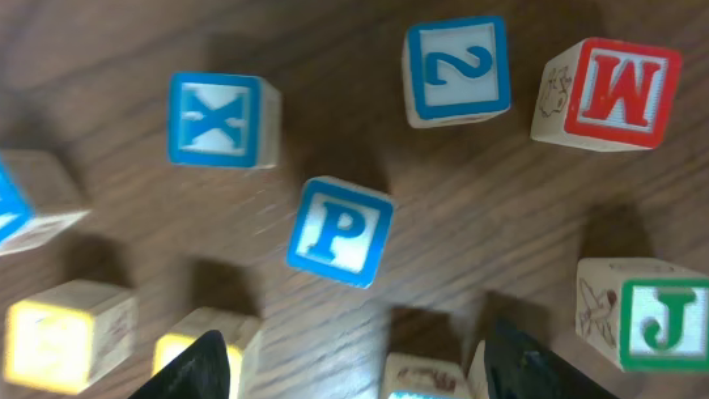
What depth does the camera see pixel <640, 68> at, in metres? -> Approximately 0.131 m.
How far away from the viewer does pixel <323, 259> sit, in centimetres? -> Approximately 14.0 cm.
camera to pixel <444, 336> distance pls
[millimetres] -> Approximately 170 mm.
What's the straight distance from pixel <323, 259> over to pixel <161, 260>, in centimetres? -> Approximately 7.9 cm.
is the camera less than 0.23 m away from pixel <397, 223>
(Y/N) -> Y.
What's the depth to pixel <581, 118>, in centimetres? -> Approximately 13.2 cm.
